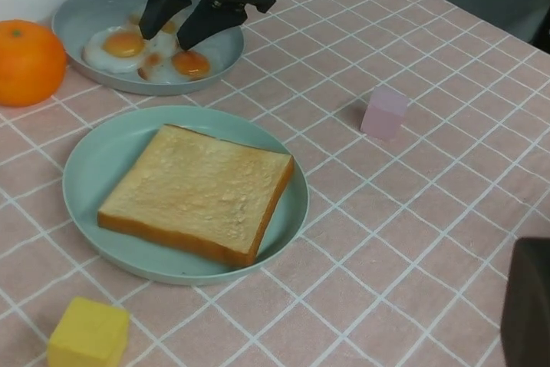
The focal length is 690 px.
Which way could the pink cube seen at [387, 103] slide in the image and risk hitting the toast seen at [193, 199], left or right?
left
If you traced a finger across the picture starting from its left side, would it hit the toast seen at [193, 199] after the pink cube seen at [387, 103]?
no
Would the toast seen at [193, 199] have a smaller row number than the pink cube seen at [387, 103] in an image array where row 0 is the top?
no
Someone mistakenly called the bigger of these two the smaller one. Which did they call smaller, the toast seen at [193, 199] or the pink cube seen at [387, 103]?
the toast
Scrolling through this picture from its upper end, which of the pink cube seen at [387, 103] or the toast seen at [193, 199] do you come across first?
the pink cube
